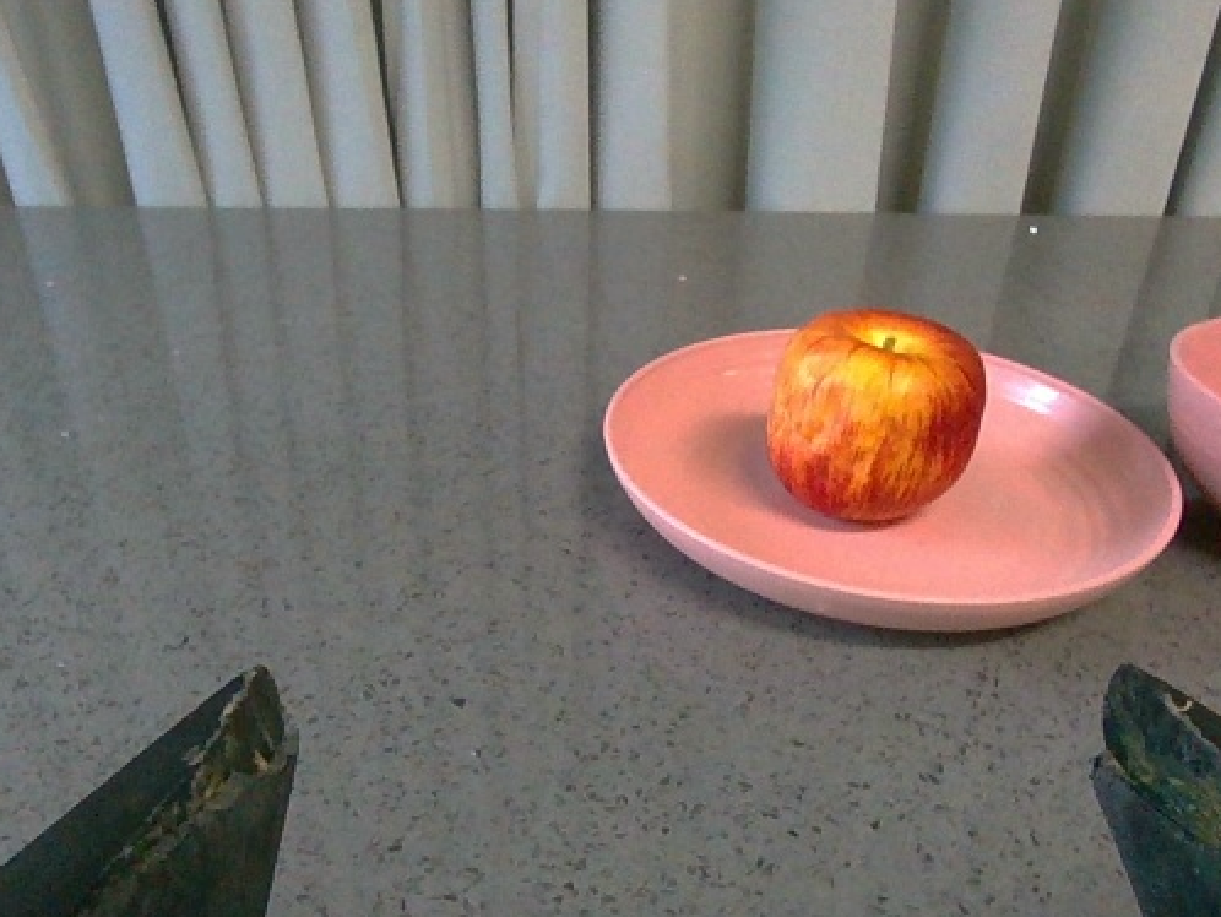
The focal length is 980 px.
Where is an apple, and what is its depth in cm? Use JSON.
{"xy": [878, 388], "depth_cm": 30.0}
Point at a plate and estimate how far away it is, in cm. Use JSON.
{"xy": [1065, 503], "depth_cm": 34.6}
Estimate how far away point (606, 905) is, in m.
0.21
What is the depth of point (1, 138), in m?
0.69
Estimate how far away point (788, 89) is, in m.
0.68
